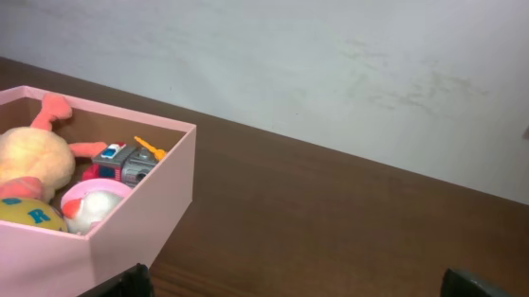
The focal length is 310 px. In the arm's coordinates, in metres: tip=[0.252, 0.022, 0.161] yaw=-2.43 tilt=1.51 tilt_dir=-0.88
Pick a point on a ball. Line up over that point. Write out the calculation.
Ball: pixel (24, 211)
Where the gripper would land: below the image
Offset right in the image ~ -0.179 m
Offset up in the image ~ 0.108 m
Image right, in the arm's axes = (cos(yaw), sin(yaw)) = (cos(-2.43), sin(-2.43)) = (-0.757, -0.653)
Image up, in the arm's axes = (-sin(yaw), cos(yaw)) = (0.653, -0.757)
Move = offset right * image right + offset up * image up = -0.179 * (-0.757, -0.653) + 0.108 * (0.653, -0.757) = (0.206, 0.035) m
Goal = tip + move = (0.252, 0.022) + (0.206, 0.035) = (0.458, 0.057) m
Distance to move = sqrt(0.206**2 + 0.035**2) = 0.209 m
Lined up already (within 0.02 m)? 0.209 >= 0.02, so no
